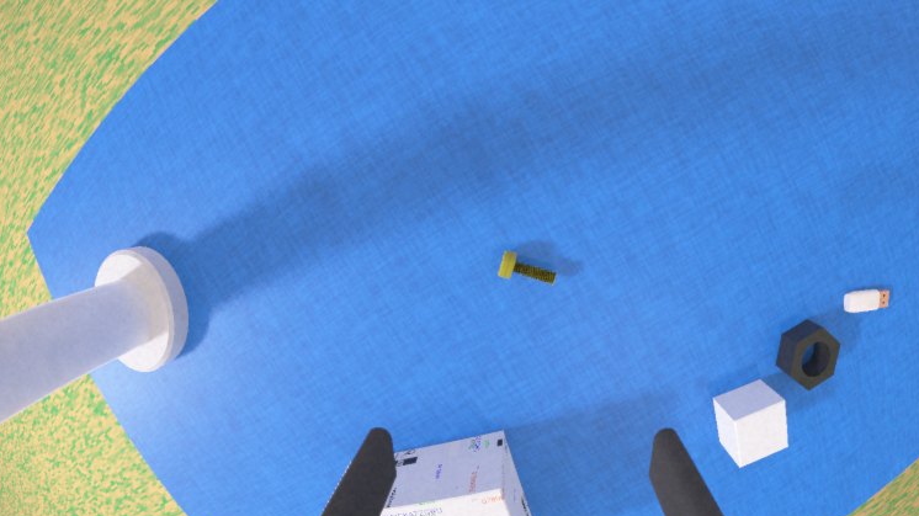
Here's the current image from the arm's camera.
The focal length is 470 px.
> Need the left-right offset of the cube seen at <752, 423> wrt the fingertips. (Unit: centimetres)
13.9 centimetres right
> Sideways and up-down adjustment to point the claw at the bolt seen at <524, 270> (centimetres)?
0.1 centimetres right; 2.9 centimetres up
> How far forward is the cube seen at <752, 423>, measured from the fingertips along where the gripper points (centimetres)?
11.6 centimetres
